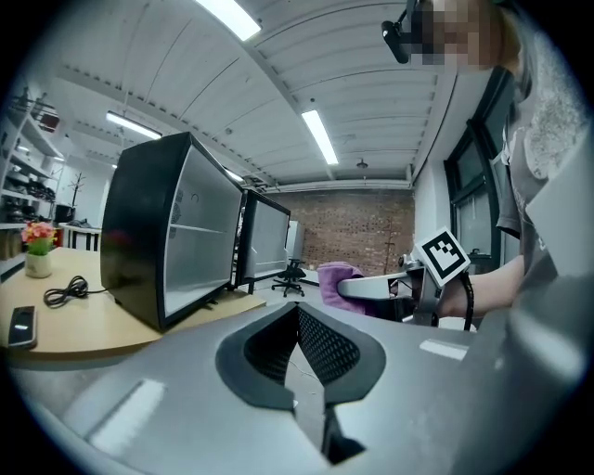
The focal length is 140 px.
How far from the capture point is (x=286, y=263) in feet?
2.945

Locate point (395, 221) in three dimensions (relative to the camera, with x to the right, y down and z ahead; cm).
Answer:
(224.1, -33.7, 279.1)

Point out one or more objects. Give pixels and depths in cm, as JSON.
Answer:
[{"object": "fridge", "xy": [171, 242], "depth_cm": 40.9}, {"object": "cloth", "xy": [339, 276], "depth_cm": 21.2}]

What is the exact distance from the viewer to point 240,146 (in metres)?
2.556

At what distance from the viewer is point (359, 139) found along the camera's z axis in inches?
78.88

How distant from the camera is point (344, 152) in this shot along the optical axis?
2436 millimetres

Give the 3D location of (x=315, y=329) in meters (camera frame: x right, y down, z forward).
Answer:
(0.012, 0.061, 0.081)

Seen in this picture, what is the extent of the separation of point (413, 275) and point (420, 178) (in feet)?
11.043

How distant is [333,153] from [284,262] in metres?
2.022

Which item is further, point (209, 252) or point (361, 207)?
point (361, 207)

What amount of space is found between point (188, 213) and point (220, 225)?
0.151m

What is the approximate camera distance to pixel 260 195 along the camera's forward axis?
67.3cm

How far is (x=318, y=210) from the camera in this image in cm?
363.3

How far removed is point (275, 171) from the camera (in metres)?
3.597

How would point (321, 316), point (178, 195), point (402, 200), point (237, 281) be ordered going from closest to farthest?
point (321, 316) → point (178, 195) → point (237, 281) → point (402, 200)

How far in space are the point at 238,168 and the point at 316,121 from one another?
2.719 meters

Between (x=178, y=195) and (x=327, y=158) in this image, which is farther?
(x=327, y=158)

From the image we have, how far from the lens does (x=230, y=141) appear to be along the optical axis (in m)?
2.393
